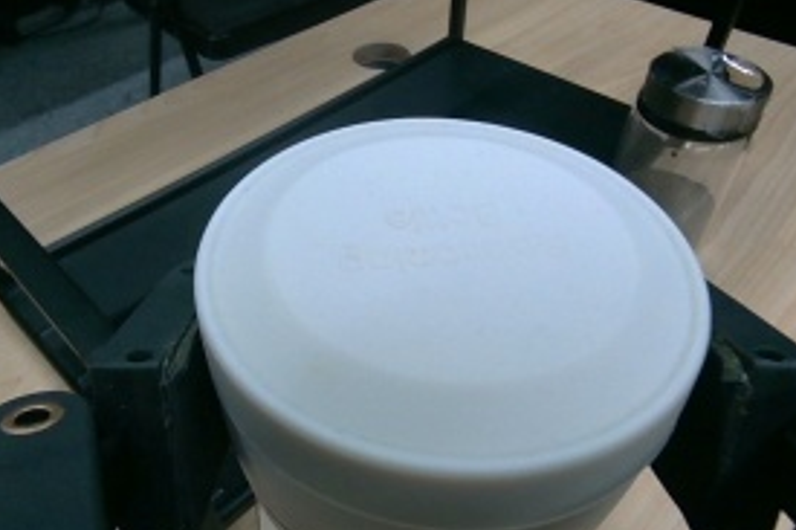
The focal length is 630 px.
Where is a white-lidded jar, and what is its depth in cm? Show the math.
Pixel: (450, 291)
Edge pixels: (231, 423), (698, 267)
Apparent span = √((698 − 231)² + (423 − 267)²) = 492 px
True span ≈ 6.4 cm
Distance from the camera = focal length × true span ÷ apparent span = 630 × 6.4 ÷ 492 = 8.2 cm
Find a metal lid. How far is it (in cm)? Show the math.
Pixel: (707, 91)
Edge pixels: (646, 75), (758, 113)
Apparent span = √((758 − 646)² + (113 − 75)²) = 118 px
True span ≈ 5.7 cm
Distance from the camera = focal length × true span ÷ apparent span = 630 × 5.7 ÷ 118 = 30.4 cm
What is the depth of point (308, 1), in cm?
129.1
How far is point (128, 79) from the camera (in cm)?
206.7
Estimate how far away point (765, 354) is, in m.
0.079
